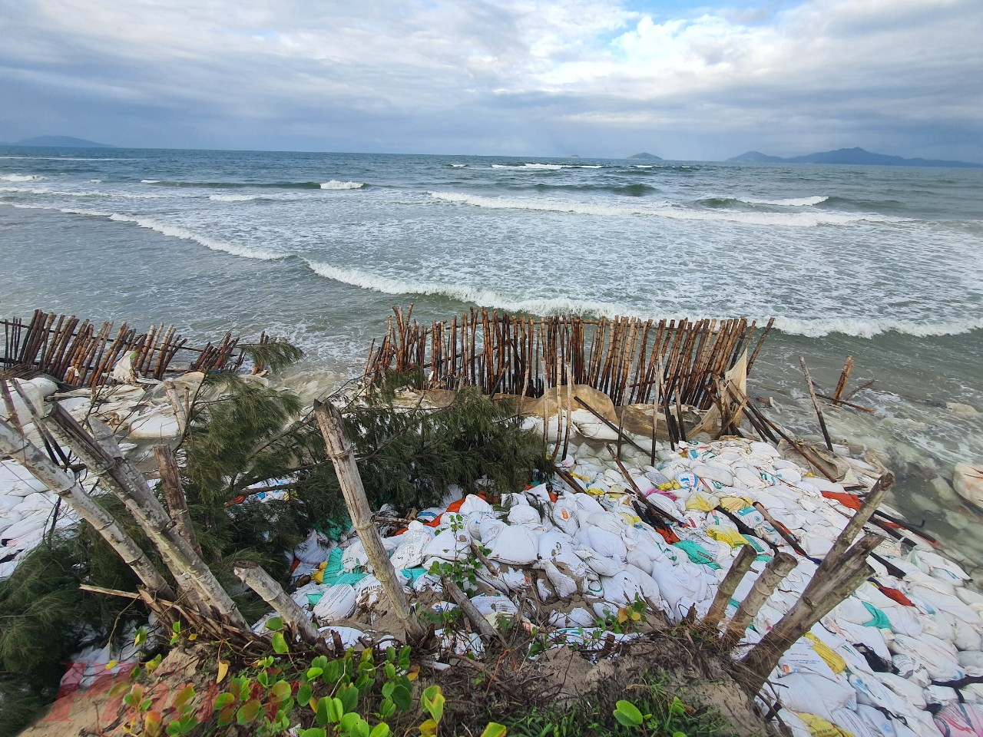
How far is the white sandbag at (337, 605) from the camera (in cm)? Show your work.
Opposite edges: (314, 606), (355, 606)
Actual size ≈ 25.0 cm
Apparent size = 355 - 314 = 41 px
Focal length ≈ 460 px
Depth = focal length × actual size / apparent size = 460 × 25.0 / 41 = 280.5 cm
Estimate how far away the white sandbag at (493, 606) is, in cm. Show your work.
Opposite edges: (473, 605), (514, 604)
Actual size ≈ 25.0 cm
Apparent size = √((514 - 473)² + (605 - 604)²) = 41 px
Depth = focal length × actual size / apparent size = 460 × 25.0 / 41 = 280.5 cm
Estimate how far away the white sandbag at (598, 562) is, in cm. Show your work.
Opposite edges: (574, 551), (621, 570)
Actual size ≈ 36.3 cm
Apparent size = √((621 - 574)² + (570 - 551)²) = 51 px
Depth = focal length × actual size / apparent size = 460 × 36.3 / 51 = 327.4 cm
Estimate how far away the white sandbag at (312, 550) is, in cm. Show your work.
Opposite edges: (324, 534), (302, 563)
Actual size ≈ 28.6 cm
Apparent size = √((324 - 302)² + (563 - 534)²) = 36 px
Depth = focal length × actual size / apparent size = 460 × 28.6 / 36 = 365.4 cm
